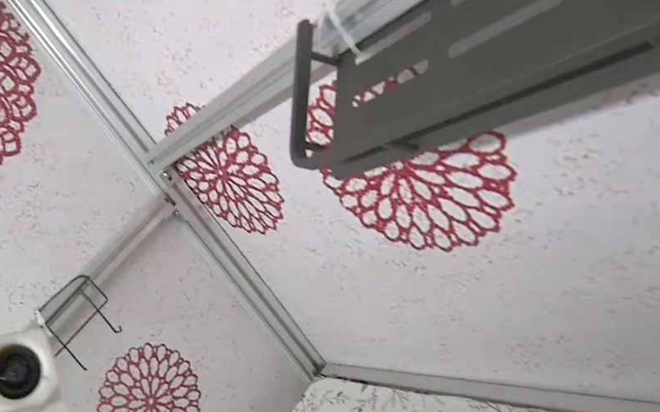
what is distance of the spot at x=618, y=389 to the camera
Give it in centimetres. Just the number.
61.8
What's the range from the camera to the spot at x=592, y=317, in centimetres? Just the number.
58.3
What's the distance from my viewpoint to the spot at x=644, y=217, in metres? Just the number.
0.500
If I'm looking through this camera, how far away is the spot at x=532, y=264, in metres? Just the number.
0.584
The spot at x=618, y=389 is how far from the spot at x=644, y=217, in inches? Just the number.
7.9
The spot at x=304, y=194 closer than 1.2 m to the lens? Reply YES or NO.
YES
